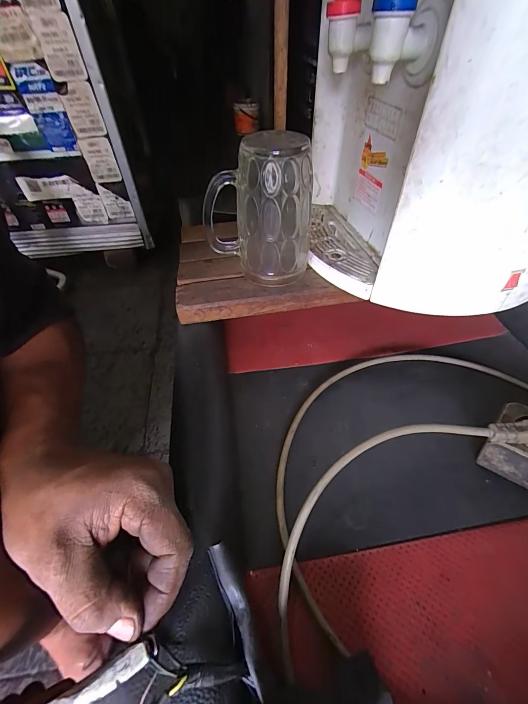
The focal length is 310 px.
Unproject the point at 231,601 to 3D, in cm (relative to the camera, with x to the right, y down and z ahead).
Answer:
(-1.9, 14.5, 18.2)

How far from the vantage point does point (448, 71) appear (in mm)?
191

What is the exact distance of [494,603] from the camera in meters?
0.21

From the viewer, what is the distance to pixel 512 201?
229 millimetres

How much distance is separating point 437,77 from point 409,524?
31.4 cm

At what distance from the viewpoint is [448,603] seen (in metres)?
0.21

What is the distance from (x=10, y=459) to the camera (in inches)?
7.72

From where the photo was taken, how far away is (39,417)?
8.60 inches

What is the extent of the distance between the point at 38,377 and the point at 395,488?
305 mm

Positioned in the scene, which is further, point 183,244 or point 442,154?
point 183,244

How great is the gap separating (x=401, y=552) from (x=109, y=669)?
196 mm

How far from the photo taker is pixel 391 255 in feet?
0.93

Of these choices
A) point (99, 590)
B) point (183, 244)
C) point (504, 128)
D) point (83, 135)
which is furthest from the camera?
point (83, 135)

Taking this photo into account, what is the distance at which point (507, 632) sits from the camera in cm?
20.4

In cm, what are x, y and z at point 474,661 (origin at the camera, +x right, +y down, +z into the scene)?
(13.1, 19.3, 19.5)

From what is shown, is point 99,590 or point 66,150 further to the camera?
point 66,150

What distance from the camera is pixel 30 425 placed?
210mm

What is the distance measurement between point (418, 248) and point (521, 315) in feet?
0.65

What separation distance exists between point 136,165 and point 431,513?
1.32m

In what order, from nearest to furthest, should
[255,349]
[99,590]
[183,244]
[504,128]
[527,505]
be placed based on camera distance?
[99,590] < [504,128] < [527,505] < [255,349] < [183,244]

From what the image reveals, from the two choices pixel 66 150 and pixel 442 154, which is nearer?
pixel 442 154

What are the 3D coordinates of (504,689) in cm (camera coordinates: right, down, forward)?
(14.3, 20.1, 18.7)

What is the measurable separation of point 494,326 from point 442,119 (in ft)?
0.88
